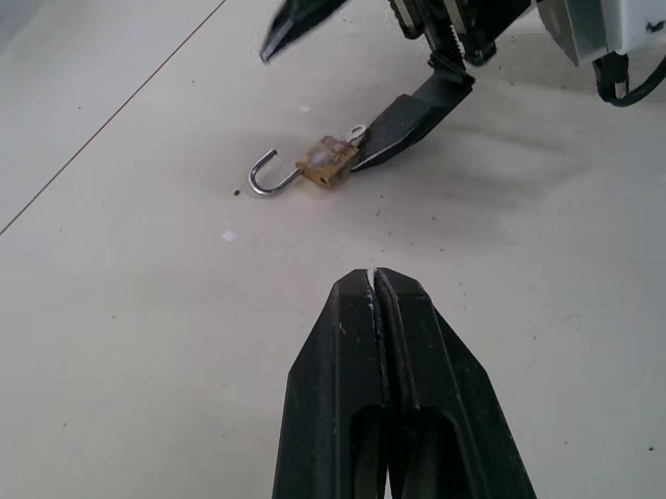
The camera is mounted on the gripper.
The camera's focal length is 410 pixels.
Operator: How much distance separates the camera from the surface at <532, 383>?
[a] 14.1 cm [b] 25.6 cm
Robot: a
Operator: Need depth of the key @ <357, 131> from the camera.
[a] 20.9 cm [b] 7.8 cm [c] 12.8 cm [d] 34.2 cm
Robot: a
Operator: How far off is the surface at <532, 230> from whoever took this picture?
[a] 17.7 cm [b] 27.3 cm [c] 7.5 cm [d] 11.5 cm
Robot: a
Operator: Of the surface at <161, 480> and the brass padlock @ <324, 162>, which one is farther from the camera?
[a] the brass padlock @ <324, 162> [b] the surface at <161, 480>
Robot: a
Operator: I need to know which of the surface at <125, 131> and the surface at <491, 396> is farther from the camera.
[a] the surface at <491, 396> [b] the surface at <125, 131>
Robot: b
Operator: Distance of the surface at <314, 156> from the lens?
[a] 65.5 cm [b] 10.8 cm [c] 36.0 cm [d] 19.7 cm
Robot: d
Operator: Depth estimate for the surface at <289, 195>, please.
[a] 9.2 cm [b] 19.1 cm
Robot: b
